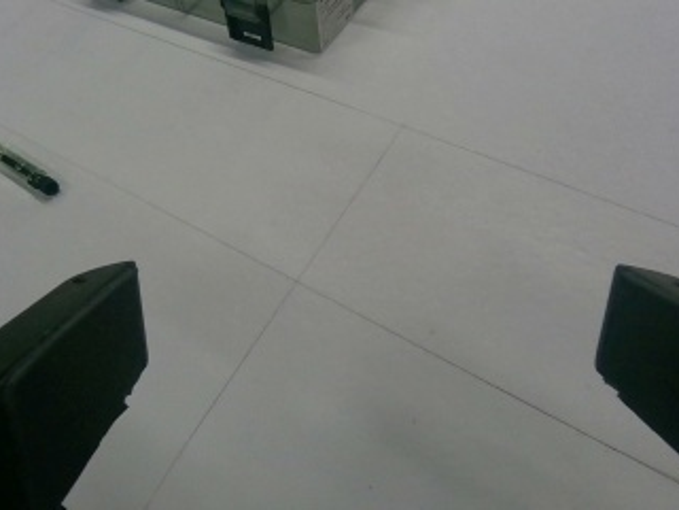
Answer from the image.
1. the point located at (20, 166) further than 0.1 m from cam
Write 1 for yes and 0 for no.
1
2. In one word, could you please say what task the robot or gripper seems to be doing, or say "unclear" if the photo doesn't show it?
Unclear
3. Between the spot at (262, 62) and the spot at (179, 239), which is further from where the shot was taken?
The spot at (262, 62).
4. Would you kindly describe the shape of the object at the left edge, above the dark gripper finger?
It is long and narrow, with a rounded dark end.
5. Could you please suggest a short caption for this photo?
Open gripper above a white surface
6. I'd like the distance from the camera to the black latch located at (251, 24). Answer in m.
Approximately 0.237 m.
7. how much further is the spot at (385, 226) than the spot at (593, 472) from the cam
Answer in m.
Approximately 0.048 m.
